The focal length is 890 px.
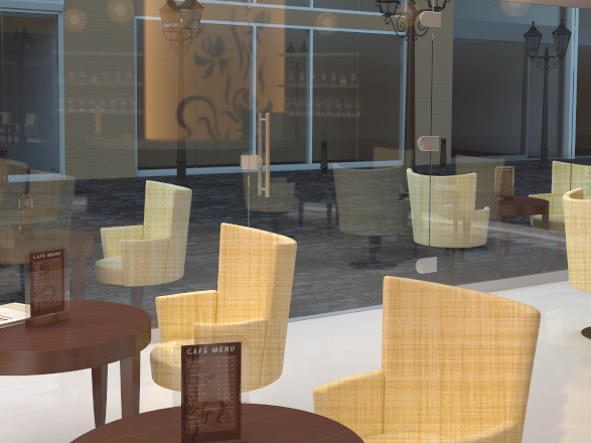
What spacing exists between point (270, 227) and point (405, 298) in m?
3.30

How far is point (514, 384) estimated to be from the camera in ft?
9.13

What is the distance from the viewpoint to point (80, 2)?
565 cm

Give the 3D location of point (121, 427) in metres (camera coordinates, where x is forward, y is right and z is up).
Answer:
(2.78, -0.52, -0.61)

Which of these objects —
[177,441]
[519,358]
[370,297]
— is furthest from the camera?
[370,297]

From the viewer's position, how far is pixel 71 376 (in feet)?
18.1

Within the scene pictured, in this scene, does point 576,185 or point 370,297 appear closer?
point 370,297

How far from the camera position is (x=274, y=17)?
6.33 m

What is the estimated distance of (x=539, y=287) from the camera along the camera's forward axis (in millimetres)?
7842

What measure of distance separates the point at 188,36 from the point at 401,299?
10.9ft

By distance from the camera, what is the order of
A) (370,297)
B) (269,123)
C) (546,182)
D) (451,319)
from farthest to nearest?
(546,182)
(370,297)
(269,123)
(451,319)

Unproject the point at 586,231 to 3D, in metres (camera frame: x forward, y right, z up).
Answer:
(5.94, 1.97, -0.07)

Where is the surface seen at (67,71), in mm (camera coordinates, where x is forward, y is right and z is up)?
(5672, -1419, 939)

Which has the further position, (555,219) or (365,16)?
(555,219)

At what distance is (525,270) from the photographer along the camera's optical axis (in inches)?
309

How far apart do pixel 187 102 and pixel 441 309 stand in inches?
130

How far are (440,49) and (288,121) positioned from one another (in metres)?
1.51

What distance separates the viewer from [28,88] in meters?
5.57

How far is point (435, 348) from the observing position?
10.7 feet

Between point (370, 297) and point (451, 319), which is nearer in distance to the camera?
point (451, 319)

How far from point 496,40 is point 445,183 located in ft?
4.29

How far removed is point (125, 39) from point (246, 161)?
1189mm

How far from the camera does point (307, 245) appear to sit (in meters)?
6.70
